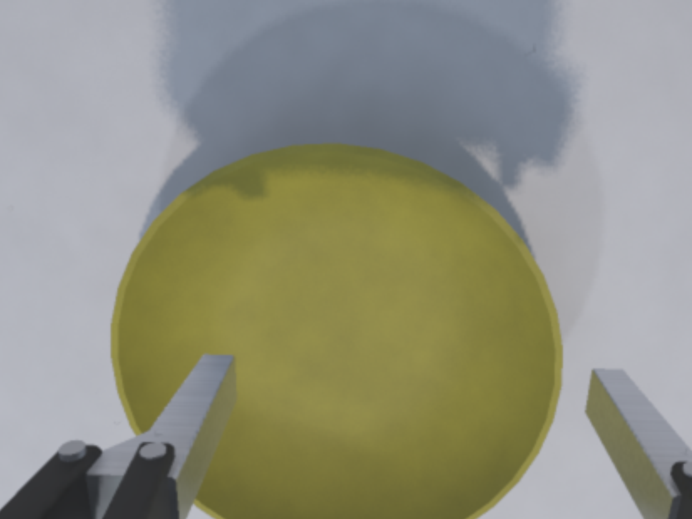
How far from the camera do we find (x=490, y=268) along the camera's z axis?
0.820 feet

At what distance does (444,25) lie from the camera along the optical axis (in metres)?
0.244

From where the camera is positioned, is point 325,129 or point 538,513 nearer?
point 325,129

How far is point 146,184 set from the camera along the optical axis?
27.6cm

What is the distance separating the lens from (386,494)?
0.936ft

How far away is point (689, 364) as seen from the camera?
272 mm

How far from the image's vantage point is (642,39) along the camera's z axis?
237mm

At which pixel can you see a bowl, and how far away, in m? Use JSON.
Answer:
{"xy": [344, 345], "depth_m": 0.283}

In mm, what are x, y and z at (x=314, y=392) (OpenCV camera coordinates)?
(-15, 63, 292)

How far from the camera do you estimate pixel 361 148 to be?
223 mm

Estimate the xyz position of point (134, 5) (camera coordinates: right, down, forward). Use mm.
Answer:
(-85, -103, 255)

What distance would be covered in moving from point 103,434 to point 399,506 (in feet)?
0.497

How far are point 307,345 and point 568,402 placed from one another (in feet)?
0.409

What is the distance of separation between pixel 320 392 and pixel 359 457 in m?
0.036

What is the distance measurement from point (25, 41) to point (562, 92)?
0.222m

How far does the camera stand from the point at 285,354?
28.8cm
